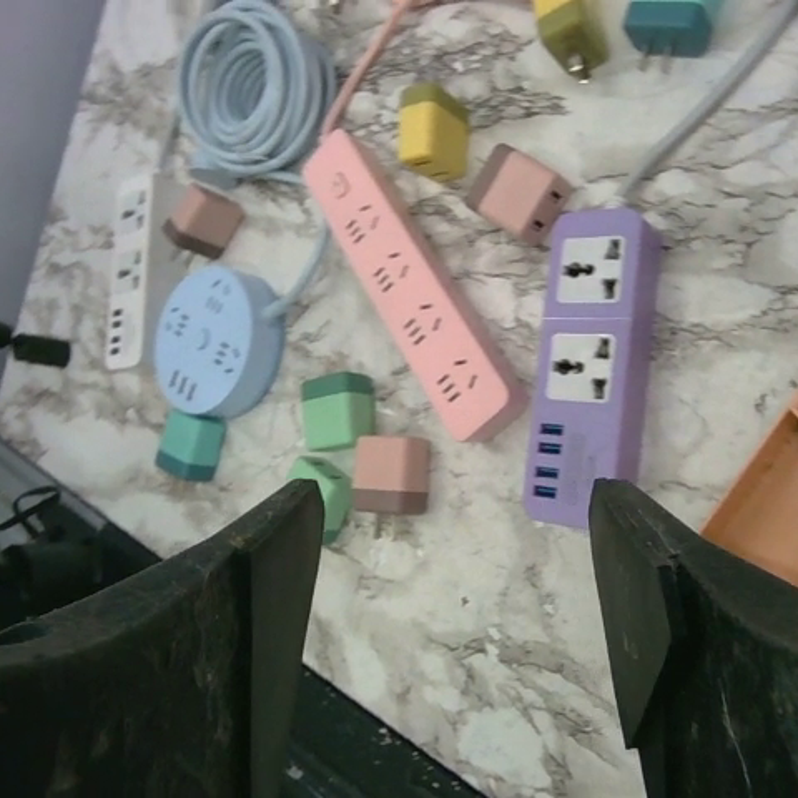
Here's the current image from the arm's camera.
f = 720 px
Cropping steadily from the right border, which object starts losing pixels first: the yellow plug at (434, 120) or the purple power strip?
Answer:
The purple power strip.
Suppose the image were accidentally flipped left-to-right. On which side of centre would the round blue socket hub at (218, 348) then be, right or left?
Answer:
Right.
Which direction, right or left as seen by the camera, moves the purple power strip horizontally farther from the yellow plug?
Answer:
Right.
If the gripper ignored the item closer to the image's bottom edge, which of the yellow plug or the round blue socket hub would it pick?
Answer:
The yellow plug.
